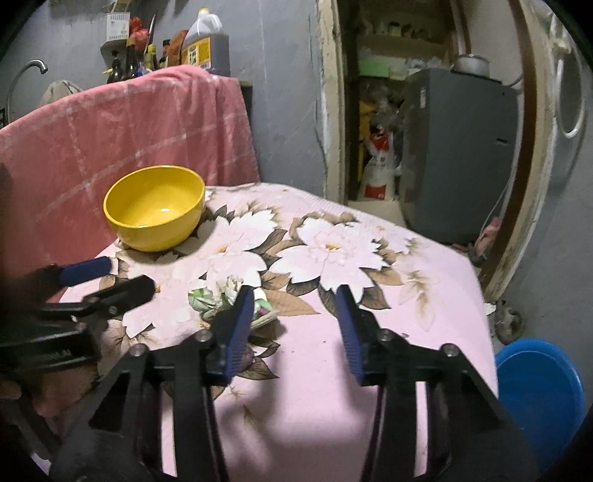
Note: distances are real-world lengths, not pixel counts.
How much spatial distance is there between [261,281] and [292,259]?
38 millimetres

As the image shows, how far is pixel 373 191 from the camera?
146.3cm

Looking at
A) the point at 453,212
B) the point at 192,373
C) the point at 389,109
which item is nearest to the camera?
the point at 192,373

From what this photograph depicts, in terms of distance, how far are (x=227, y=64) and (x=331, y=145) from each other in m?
0.361

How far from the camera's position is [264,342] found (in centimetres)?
16.8

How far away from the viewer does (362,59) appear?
1.213 meters

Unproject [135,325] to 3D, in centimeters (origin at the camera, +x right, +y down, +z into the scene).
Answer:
(-14.4, 8.3, 16.2)

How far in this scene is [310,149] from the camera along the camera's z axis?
0.616 m

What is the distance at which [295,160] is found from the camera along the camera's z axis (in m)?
0.645

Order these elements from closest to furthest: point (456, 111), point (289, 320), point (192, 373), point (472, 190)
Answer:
point (192, 373), point (289, 320), point (456, 111), point (472, 190)

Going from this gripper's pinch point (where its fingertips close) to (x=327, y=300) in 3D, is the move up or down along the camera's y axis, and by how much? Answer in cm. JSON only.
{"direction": "down", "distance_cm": 2.0}

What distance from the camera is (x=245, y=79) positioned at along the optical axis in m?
0.544

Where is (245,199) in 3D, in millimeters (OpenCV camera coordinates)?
(-66, -52, 316)

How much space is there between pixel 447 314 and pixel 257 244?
0.671ft

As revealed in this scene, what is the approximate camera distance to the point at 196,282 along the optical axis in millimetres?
216

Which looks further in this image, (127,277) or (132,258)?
(132,258)

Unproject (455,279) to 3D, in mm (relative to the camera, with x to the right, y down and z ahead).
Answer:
(177, 47, 198)

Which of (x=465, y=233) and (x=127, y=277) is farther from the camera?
(x=465, y=233)

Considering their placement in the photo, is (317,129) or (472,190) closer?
(317,129)

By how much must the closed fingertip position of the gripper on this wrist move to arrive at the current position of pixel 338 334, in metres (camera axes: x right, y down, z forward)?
(0.035, 0.041, 0.036)

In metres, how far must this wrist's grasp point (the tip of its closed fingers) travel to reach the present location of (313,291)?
0.073

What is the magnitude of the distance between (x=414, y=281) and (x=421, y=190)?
87.7 cm

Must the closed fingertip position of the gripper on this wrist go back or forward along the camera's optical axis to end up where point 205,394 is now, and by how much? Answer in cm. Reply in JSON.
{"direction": "back", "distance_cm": 7.9}

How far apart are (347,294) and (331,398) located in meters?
0.081

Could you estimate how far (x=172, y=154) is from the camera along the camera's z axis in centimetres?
34.5

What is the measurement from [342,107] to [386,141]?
3.018 feet

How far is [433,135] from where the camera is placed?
29.13 inches
